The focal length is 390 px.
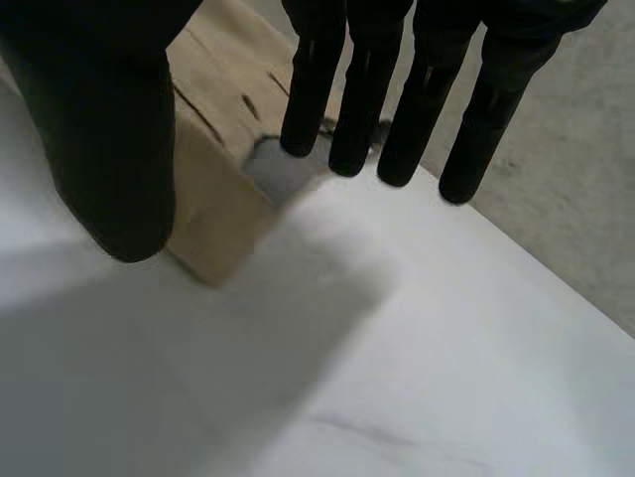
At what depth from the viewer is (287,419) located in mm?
270

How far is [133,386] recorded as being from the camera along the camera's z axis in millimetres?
243

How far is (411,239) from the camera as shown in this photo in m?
0.468

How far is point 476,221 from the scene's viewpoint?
22.13 inches

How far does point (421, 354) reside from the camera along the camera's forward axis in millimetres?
358

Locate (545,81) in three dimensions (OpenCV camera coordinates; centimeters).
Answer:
(30.4, -20.1, 50.9)

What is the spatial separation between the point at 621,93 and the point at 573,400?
368 millimetres

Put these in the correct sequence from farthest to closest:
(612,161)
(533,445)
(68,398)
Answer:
(612,161) > (533,445) > (68,398)

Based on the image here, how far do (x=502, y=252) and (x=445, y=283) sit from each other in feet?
0.470

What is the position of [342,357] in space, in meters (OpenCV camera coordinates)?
(0.024, 0.100, 0.322)

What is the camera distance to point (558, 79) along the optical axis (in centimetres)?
50.1

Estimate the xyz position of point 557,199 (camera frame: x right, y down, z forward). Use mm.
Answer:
(329, -49, 526)

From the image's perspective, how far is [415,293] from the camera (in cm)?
41.0

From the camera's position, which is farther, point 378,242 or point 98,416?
point 378,242

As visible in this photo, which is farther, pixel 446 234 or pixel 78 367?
pixel 446 234

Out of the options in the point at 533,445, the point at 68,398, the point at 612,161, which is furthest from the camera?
the point at 612,161

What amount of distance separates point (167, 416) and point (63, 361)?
7.1cm

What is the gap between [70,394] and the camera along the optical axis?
0.226 metres

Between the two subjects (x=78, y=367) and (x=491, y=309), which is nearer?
(x=78, y=367)

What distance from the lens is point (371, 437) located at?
28.6 centimetres

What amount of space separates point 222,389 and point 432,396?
0.179 metres

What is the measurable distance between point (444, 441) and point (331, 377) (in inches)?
4.07

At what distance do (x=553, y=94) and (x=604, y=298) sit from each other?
0.280 metres
